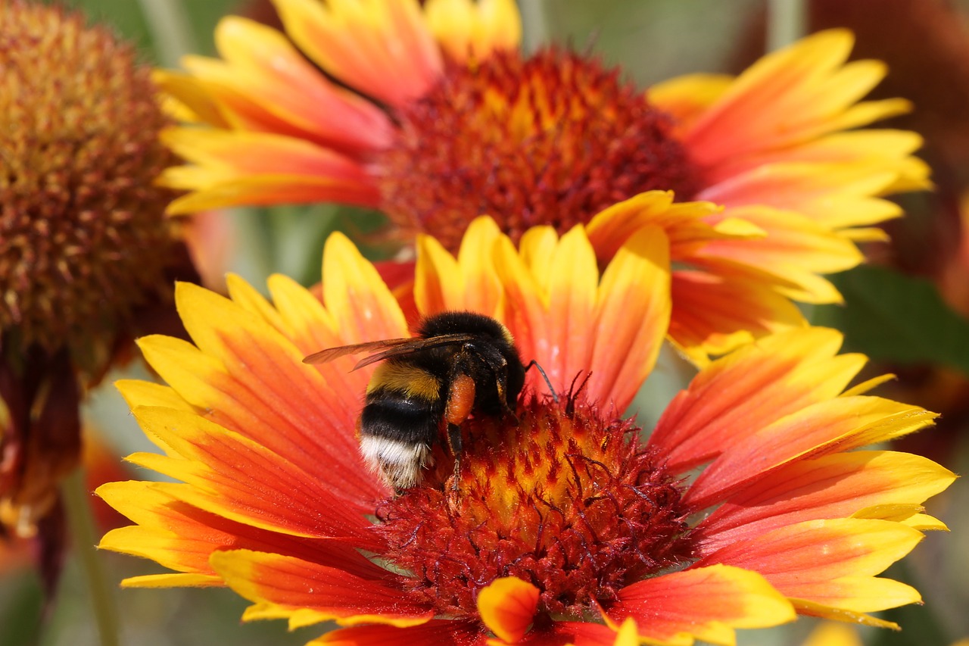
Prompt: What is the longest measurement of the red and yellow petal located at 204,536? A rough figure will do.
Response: close to 1 inch

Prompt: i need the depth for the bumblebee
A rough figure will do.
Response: About 6 inches from the camera.

